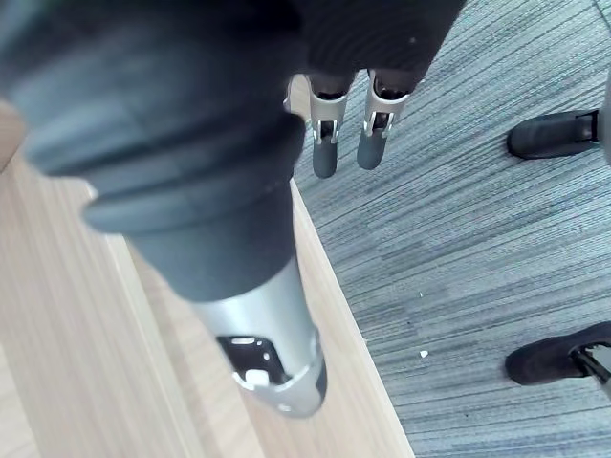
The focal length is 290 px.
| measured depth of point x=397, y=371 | 0.633 meters. |
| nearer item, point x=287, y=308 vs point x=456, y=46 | Point x=287, y=308. |
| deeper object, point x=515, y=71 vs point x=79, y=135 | Point x=515, y=71. |
